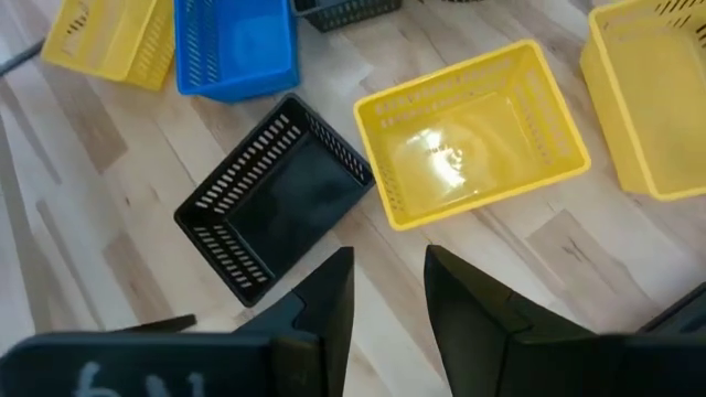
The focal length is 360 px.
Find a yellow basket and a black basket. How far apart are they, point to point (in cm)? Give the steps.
Yellow basket: pixel (471, 138), depth ≈ 33.2 cm
Black basket: pixel (292, 178), depth ≈ 35.8 cm
Offset in the image plane ≈ 17.4 cm
Depth offset = 35.8 - 33.2 = 2.6 cm
Total distance = sqrt(offset in the image plane^2 + depth offset^2) = sqrt(17.4^2 + 2.6^2) = 17.6 cm
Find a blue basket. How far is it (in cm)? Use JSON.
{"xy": [236, 33], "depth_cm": 39.7}
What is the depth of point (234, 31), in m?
0.398
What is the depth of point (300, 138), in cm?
36.1
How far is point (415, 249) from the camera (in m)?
0.327
